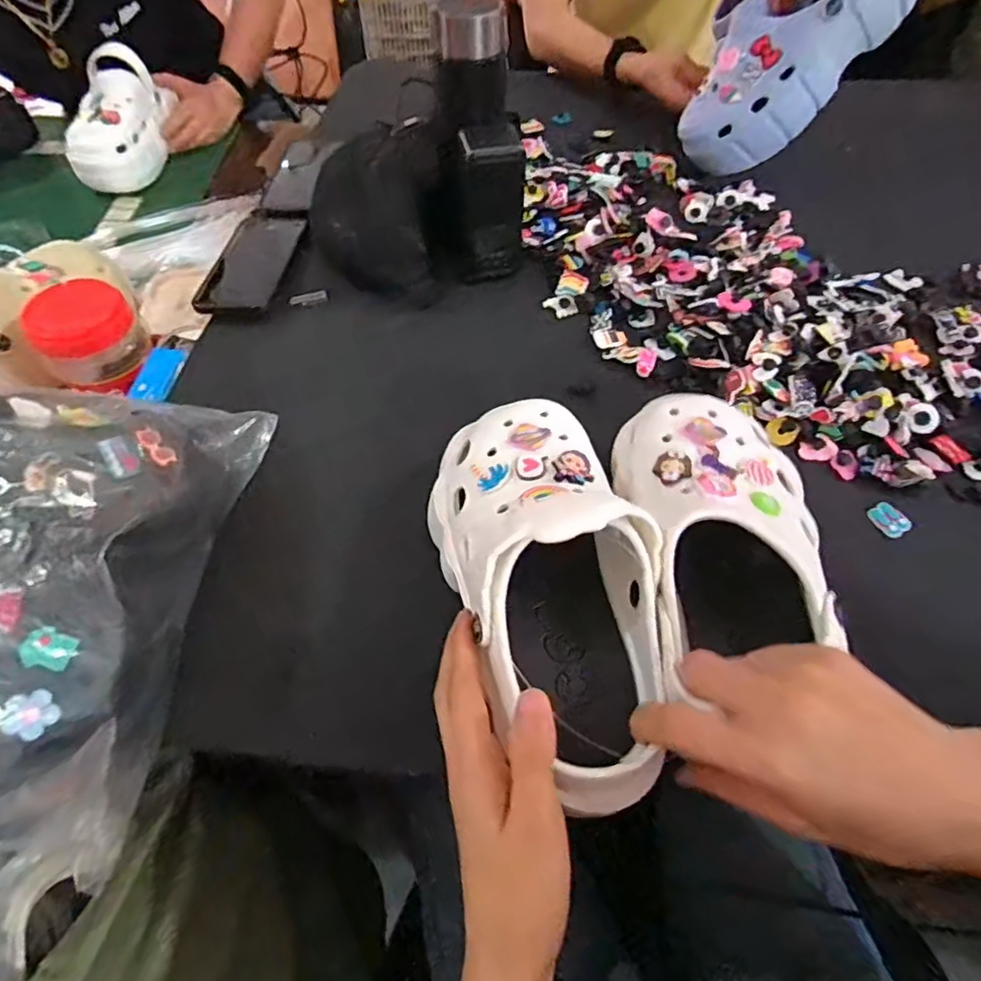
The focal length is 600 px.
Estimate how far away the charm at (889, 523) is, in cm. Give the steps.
Edges: (873, 506), (904, 535)
True span ≈ 3.2 cm
Span in the image = √((904 − 873)² + (535 − 506)²) = 42 px
Depth = focal length × true span ÷ span in the image = 600 × 3.2 ÷ 42 = 45.7 cm
